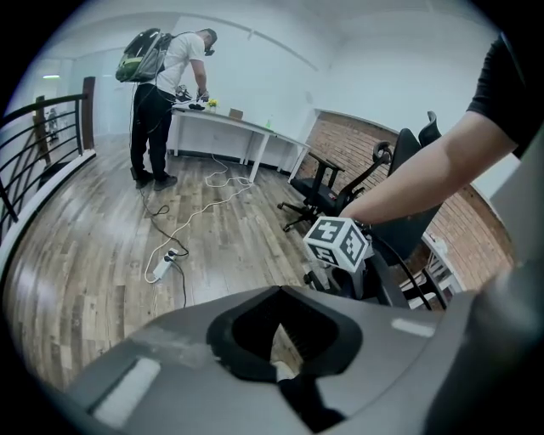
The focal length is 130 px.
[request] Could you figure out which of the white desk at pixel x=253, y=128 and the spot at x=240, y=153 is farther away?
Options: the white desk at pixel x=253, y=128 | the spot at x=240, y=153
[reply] the spot at x=240, y=153
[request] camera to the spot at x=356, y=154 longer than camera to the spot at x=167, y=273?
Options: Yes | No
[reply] Yes
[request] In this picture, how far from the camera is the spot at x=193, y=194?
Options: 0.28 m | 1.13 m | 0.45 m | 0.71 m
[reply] 1.13 m
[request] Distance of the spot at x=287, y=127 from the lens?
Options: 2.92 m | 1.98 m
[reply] 1.98 m
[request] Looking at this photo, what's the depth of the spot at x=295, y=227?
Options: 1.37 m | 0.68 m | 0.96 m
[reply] 1.37 m
